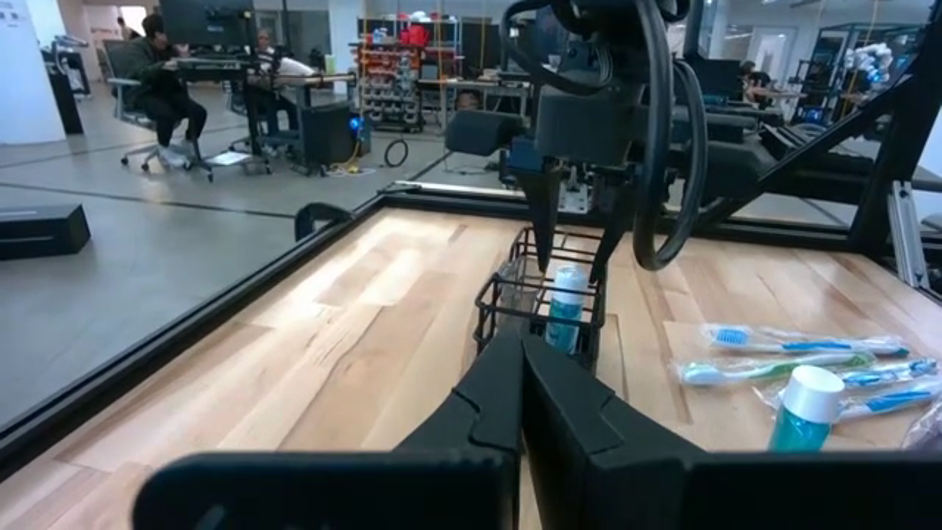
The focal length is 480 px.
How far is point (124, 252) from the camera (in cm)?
257.5
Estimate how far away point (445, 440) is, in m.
0.06
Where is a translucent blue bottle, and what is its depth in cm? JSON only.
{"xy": [810, 410], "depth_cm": 25.5}
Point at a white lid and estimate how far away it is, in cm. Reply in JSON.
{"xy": [570, 278], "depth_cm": 38.3}
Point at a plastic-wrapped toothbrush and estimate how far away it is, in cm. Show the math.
Pixel: (730, 337)
Edges: (706, 336), (909, 350)
Size in pixels = √((909 − 706)² + (350 − 336)²) = 203 px
Real size ≈ 19.2 cm
Depth = focal length × real size / size in pixels = 480 × 19.2 / 203 = 45.4 cm
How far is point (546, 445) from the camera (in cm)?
8.0
